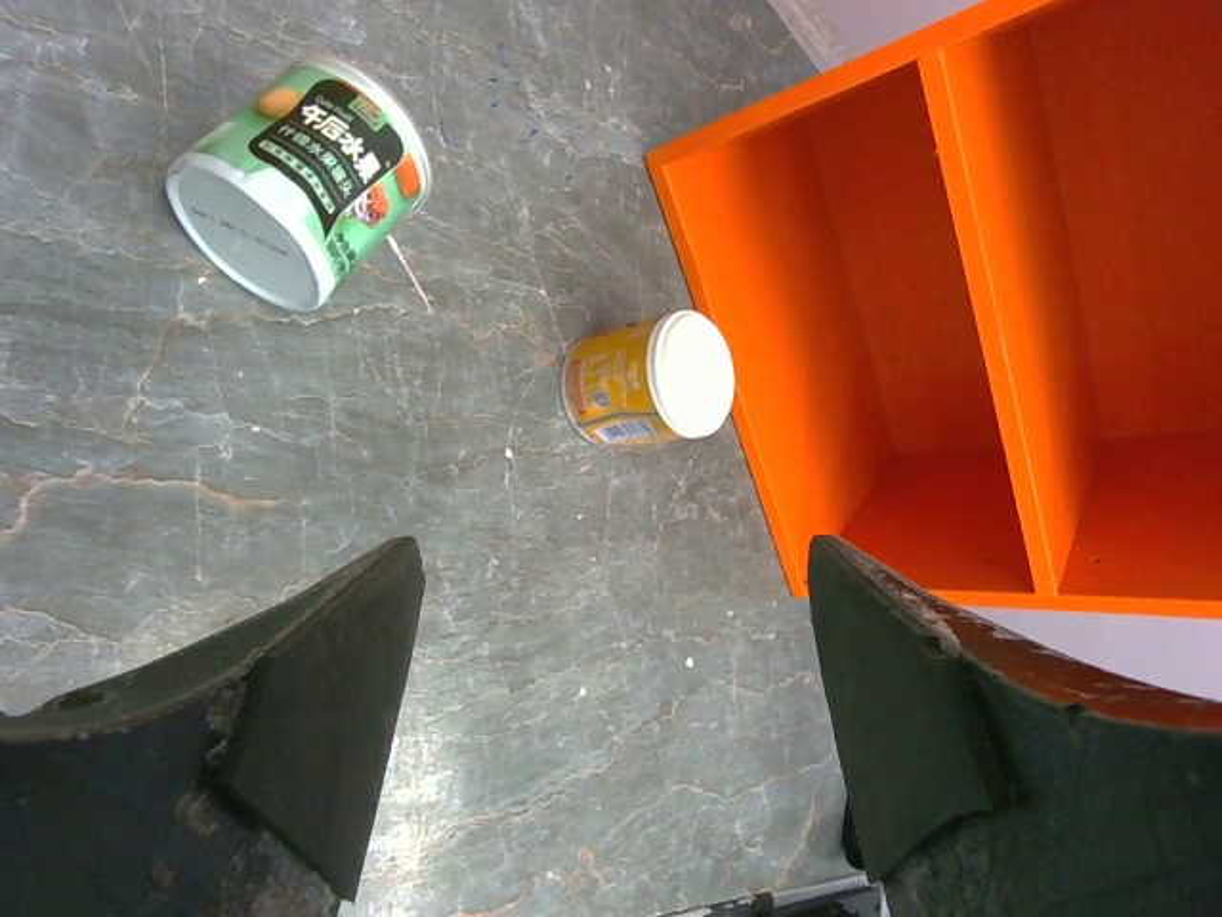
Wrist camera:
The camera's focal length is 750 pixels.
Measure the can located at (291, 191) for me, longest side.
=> 0.093 m
